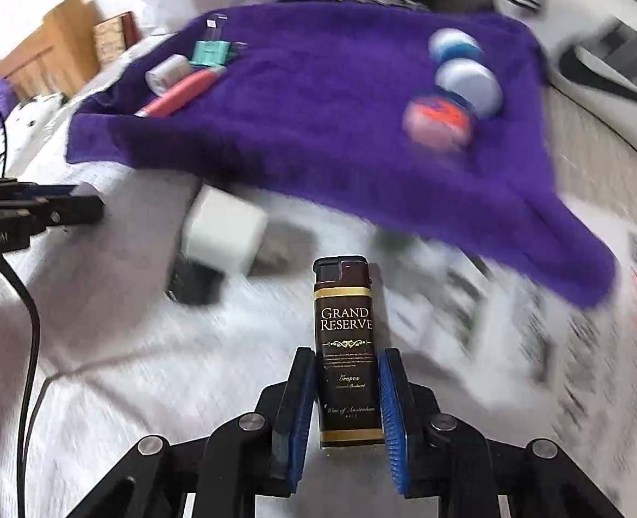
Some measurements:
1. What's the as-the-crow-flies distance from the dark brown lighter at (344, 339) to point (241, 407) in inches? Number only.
2.0
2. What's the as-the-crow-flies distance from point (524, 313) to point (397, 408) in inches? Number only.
3.3
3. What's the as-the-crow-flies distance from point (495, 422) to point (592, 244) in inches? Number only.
3.3
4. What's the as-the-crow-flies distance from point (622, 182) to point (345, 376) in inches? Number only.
8.9
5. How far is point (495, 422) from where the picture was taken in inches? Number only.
4.1
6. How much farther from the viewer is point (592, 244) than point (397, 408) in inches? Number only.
1.0
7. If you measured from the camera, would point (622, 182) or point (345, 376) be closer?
point (345, 376)
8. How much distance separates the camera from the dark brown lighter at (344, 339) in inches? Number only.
4.6
